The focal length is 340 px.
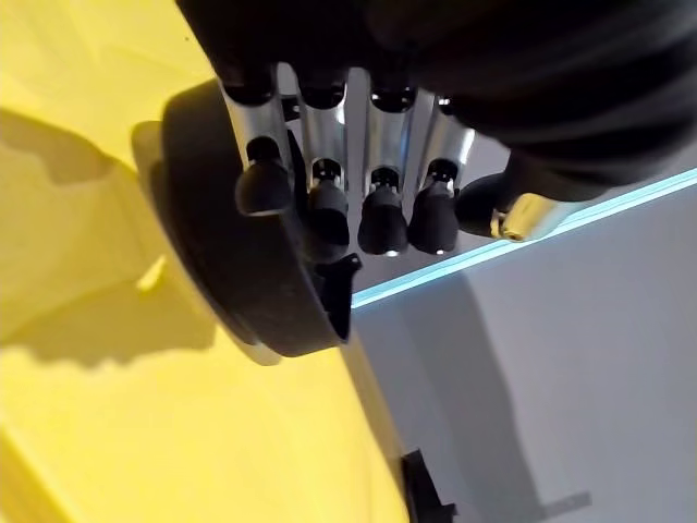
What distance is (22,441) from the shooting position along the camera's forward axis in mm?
87

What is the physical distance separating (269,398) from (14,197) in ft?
0.50

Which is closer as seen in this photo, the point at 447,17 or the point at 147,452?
the point at 447,17

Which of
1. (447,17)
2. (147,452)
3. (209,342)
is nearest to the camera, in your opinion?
(447,17)

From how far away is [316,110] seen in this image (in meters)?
0.11

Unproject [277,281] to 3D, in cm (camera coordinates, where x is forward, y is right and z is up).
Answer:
(17.7, -4.1, 0.0)

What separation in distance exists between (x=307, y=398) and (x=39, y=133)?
0.22 metres

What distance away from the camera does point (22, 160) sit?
0.11 m

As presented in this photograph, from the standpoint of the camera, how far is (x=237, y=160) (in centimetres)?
16.1

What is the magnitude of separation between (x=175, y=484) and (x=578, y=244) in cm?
97.3

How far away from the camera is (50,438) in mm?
93

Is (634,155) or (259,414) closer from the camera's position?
(634,155)

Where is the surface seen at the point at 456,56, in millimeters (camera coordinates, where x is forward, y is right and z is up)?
(55, 16, 36)

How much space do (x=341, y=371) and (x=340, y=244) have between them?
0.29 m

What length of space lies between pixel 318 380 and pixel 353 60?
26.9 centimetres

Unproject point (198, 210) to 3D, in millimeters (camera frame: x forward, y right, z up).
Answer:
(164, -75, 34)

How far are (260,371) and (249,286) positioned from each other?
0.06m

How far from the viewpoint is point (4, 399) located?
87 mm

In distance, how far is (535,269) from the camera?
2.817ft

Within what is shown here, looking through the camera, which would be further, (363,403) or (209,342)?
(363,403)

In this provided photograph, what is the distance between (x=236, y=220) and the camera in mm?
165

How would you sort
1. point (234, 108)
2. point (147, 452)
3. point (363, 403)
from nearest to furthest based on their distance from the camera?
1. point (234, 108)
2. point (147, 452)
3. point (363, 403)

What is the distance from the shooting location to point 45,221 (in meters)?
0.11
